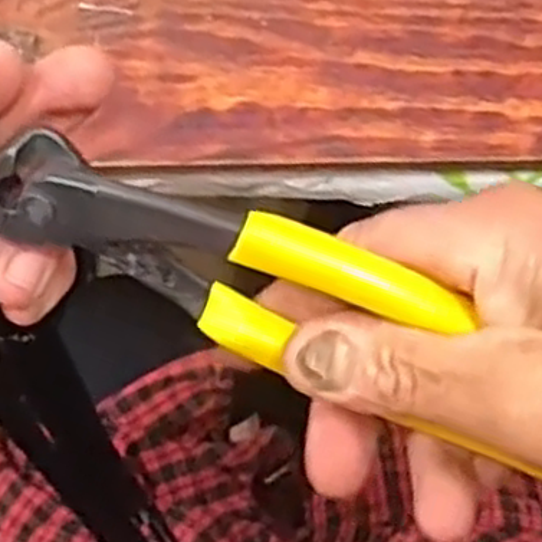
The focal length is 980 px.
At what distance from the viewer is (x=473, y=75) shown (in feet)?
1.54

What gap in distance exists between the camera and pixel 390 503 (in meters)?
0.59

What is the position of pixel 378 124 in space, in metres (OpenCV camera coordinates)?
(0.051, -0.070, 0.465)

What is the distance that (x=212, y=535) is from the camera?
1.815ft

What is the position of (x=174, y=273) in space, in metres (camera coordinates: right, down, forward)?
(-0.024, 0.001, 0.251)

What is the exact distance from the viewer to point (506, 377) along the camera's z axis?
8.27 inches

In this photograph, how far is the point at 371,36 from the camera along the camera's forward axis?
1.568 feet

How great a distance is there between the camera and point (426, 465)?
0.25 m

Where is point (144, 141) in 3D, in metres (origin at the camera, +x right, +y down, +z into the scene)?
(-0.059, -0.061, 0.465)

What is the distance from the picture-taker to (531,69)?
0.47 m

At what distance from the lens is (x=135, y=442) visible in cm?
59.2

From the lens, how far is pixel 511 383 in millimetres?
209
